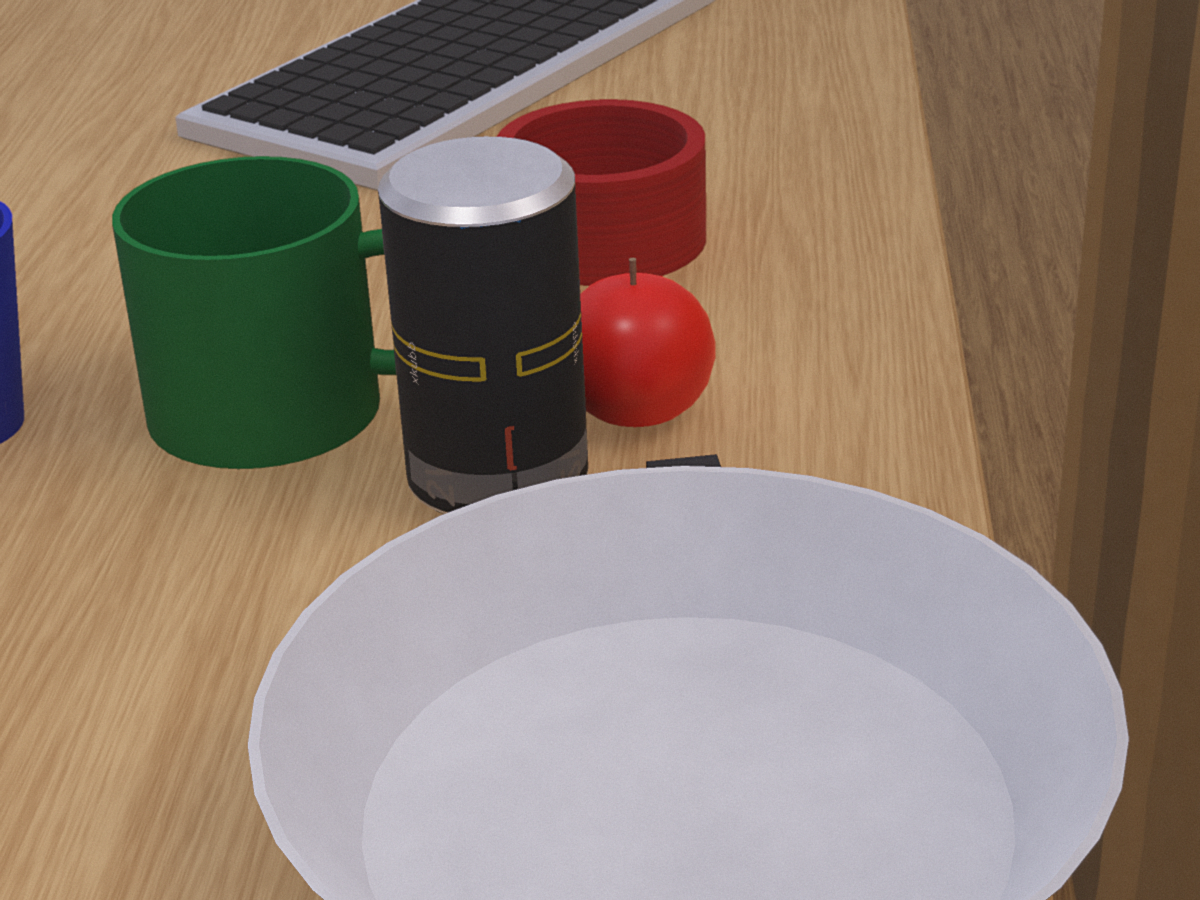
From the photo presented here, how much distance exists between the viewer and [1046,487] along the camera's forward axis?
2450mm

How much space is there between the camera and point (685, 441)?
0.787 metres

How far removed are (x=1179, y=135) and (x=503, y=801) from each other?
96.0cm

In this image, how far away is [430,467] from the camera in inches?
29.01

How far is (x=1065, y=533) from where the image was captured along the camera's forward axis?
6.379 feet

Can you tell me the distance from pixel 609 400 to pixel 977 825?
0.785 feet

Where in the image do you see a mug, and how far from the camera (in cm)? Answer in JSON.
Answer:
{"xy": [254, 318], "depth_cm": 75.1}

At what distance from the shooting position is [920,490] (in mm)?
753

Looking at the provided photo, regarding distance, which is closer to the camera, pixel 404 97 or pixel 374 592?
pixel 374 592

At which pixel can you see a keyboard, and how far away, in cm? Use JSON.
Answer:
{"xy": [423, 79], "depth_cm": 106.6}

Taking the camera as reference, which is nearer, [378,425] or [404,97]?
[378,425]

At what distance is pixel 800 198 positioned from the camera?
968mm

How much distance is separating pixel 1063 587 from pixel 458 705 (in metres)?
1.389

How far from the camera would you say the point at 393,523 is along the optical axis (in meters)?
0.747

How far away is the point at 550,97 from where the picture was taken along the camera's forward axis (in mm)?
1084

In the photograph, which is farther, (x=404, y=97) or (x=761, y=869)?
(x=404, y=97)

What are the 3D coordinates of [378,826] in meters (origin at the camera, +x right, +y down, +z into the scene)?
(-0.063, 0.108, 0.604)

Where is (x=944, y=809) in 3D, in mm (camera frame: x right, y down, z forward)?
(98, 102, 601)

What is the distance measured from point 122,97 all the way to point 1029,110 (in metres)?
2.518
